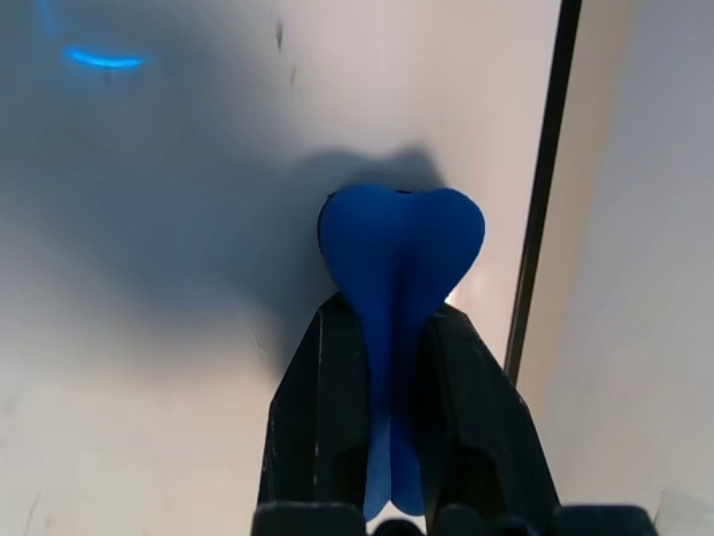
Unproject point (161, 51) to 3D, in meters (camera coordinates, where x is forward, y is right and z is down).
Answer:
(0.094, -0.035, -0.039)

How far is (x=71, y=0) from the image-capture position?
0.276 feet

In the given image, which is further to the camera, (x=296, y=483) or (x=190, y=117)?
(x=190, y=117)

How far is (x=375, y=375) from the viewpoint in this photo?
10.8 centimetres

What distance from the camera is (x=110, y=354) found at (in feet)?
0.365

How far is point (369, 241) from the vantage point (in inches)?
4.38

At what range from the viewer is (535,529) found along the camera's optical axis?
62 millimetres

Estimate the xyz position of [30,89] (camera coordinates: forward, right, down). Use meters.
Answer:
(0.086, -0.055, -0.030)

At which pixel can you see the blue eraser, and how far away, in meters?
(403,241), 0.111 meters

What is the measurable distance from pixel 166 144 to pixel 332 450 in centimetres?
6.6

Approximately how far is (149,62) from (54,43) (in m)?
0.015

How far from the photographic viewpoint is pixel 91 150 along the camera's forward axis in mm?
95

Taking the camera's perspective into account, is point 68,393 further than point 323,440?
Yes

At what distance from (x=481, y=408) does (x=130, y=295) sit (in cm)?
7.3

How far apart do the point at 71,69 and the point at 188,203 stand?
0.031 metres

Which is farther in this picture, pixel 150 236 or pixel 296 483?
pixel 150 236

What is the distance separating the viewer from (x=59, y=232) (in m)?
0.097

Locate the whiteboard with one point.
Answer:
(125, 291)

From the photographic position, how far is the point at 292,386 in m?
0.089
